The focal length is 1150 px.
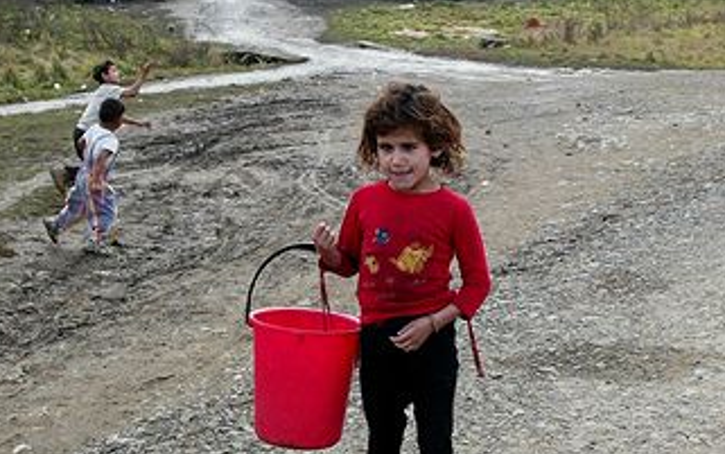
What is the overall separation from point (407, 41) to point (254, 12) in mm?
13475

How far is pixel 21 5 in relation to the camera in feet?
134

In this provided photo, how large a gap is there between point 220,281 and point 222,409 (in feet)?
9.36

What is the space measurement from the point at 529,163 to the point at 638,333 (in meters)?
6.30

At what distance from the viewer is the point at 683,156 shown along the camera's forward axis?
13.3m

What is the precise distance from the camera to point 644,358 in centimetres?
647

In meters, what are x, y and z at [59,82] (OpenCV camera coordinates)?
(-5.79, -2.77, 22.07)

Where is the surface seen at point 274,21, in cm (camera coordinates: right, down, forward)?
(-314, -733, 4100)

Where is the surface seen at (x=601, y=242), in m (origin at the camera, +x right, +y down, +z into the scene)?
(1.94, 0.13, 9.30)

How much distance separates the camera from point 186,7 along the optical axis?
4656 cm

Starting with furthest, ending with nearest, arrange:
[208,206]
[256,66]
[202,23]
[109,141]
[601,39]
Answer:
[202,23] > [601,39] > [256,66] > [208,206] > [109,141]

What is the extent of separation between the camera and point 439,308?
401 centimetres

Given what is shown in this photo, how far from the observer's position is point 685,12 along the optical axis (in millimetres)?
46611

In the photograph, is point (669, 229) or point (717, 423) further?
point (669, 229)

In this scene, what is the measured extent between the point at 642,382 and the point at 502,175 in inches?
255

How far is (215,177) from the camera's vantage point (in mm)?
12680

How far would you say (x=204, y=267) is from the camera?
9.11 m

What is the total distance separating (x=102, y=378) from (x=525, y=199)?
5619 millimetres

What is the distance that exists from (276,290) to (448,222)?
15.0ft

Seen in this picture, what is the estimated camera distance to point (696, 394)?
589 cm

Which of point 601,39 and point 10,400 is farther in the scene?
point 601,39

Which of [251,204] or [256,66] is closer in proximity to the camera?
[251,204]

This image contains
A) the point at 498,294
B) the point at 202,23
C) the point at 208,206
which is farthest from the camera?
the point at 202,23
